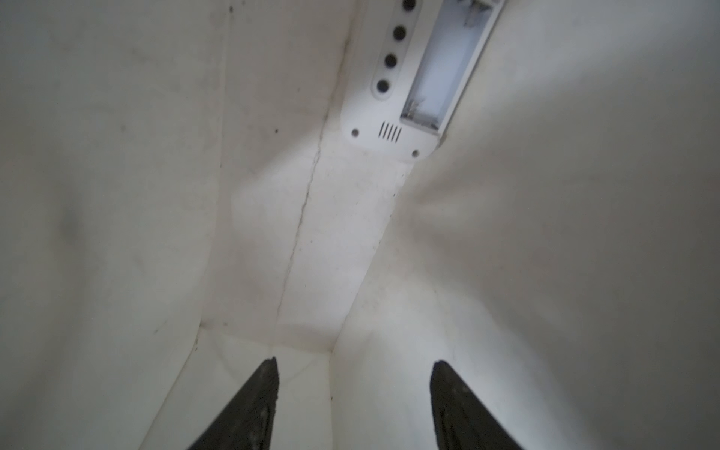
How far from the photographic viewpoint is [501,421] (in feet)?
0.326

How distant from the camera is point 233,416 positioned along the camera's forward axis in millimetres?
67

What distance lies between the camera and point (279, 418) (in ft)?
0.699

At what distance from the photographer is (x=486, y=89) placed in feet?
0.399

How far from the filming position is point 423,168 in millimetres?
161

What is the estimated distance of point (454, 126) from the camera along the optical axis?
139mm

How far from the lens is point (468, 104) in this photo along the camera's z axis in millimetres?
131

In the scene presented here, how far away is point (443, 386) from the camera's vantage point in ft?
0.266

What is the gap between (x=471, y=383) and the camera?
113 millimetres
